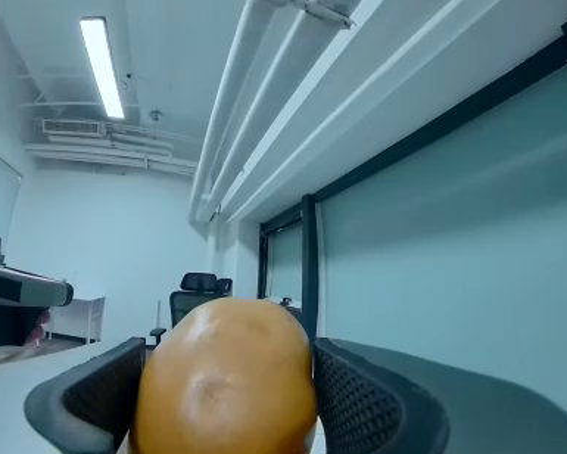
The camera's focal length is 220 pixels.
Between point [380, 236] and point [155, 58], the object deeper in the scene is point [155, 58].
